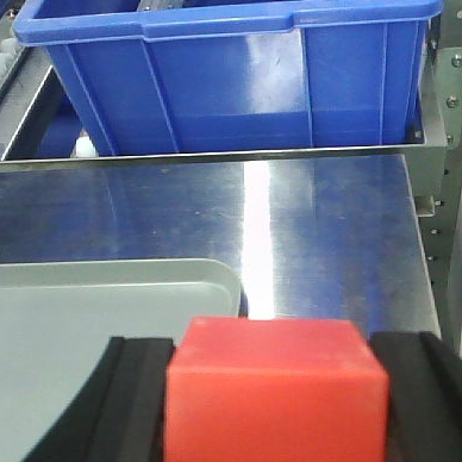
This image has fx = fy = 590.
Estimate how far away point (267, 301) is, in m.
0.415
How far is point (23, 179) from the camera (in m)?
0.569
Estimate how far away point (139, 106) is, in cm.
54.1
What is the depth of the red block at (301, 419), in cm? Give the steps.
True size ≈ 3.4 cm
Edge pixels: (164, 419), (388, 419)
Size in the image = 388 - 164 = 224 px
Depth = focal length × true size / size in the image = 590 × 3.4 / 224 = 9.0 cm
